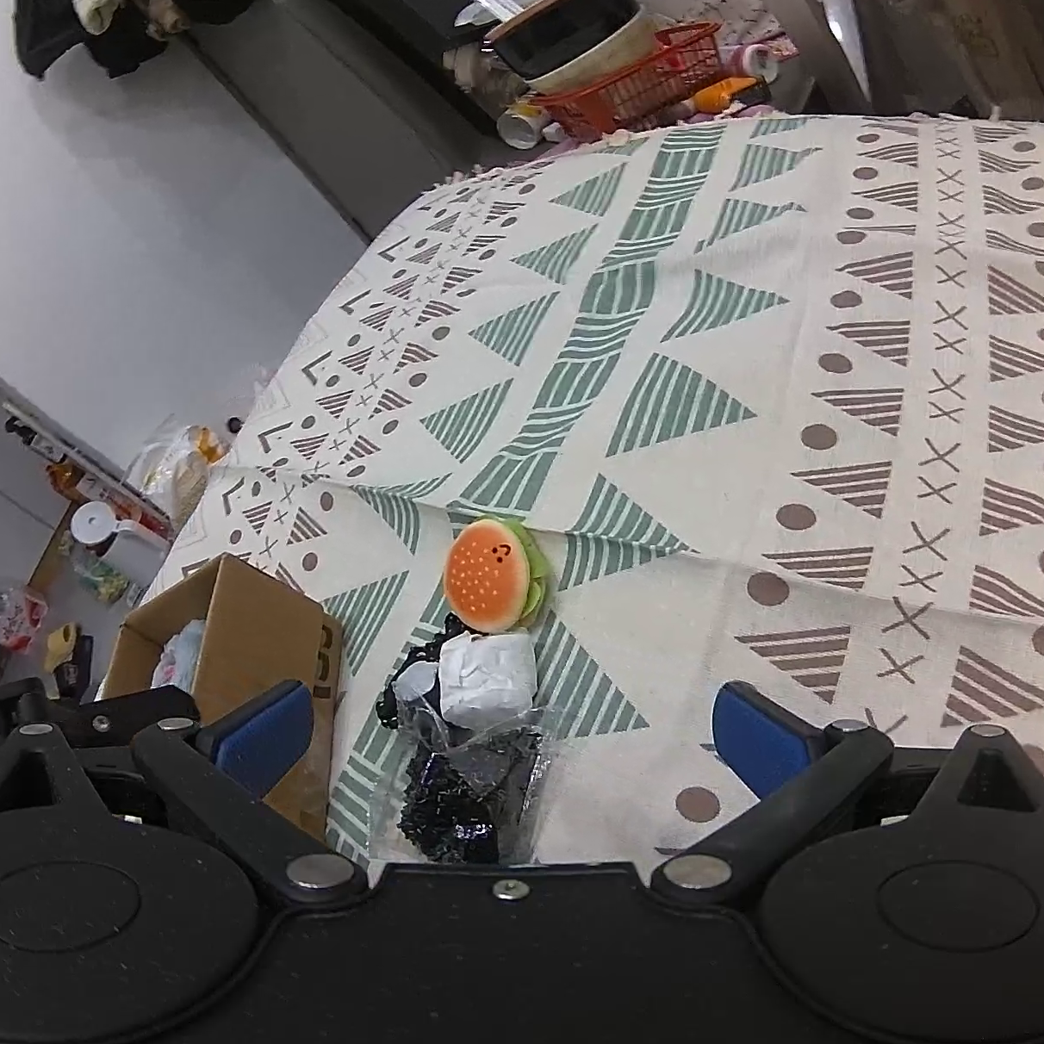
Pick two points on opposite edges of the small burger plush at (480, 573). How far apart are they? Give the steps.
Real size ≈ 5.2 cm
Endpoints: (444, 567), (545, 584)
Size in pixels = sqrt((545 - 444)^2 + (584 - 567)^2) = 102 px
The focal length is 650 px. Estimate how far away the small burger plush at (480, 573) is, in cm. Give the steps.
Depth = focal length * real size / size in pixels = 650 * 5.2 / 102 = 33.1 cm
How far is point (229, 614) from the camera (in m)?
0.324
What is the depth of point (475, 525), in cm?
32.6
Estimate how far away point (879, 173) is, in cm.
32.9
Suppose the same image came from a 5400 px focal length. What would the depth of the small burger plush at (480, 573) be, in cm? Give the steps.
Depth = focal length * real size / size in pixels = 5400 * 5.2 / 102 = 275.3 cm
